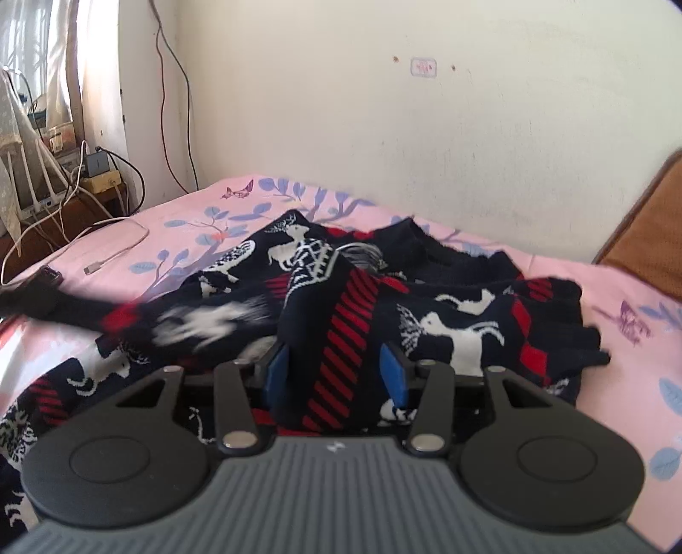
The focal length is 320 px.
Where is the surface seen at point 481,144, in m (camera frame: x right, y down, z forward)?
(0.179, -0.185, 0.358)

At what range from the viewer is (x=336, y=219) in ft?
1.509

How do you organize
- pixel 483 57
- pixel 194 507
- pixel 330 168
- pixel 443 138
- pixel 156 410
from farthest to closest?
pixel 330 168, pixel 443 138, pixel 483 57, pixel 156 410, pixel 194 507

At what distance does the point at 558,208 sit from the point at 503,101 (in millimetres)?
151

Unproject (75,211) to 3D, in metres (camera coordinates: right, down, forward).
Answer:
(-0.600, -0.168, 0.511)

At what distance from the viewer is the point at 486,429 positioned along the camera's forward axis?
0.060 m

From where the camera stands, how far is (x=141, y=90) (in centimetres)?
48.7

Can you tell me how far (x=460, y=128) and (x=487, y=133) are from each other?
0.127ft

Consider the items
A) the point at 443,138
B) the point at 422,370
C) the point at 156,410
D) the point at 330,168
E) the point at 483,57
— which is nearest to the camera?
the point at 156,410

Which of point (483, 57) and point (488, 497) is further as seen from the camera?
point (483, 57)

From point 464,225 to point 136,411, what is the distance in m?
0.443

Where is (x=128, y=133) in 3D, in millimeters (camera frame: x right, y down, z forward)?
(-467, -331, 515)

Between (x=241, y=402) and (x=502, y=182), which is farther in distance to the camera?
(x=502, y=182)

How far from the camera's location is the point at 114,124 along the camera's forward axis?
0.515 metres

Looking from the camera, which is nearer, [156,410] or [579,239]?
[156,410]

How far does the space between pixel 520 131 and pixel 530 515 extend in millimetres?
409

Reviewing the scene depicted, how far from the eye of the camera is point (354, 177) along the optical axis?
50.6 centimetres

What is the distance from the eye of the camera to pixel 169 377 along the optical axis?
0.264 ft

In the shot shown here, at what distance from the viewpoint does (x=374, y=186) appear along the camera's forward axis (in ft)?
1.612

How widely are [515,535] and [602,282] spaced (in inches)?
16.00

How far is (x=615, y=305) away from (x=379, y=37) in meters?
0.471

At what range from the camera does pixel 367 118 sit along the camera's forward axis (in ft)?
1.451

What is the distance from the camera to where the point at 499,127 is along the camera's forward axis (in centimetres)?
33.1
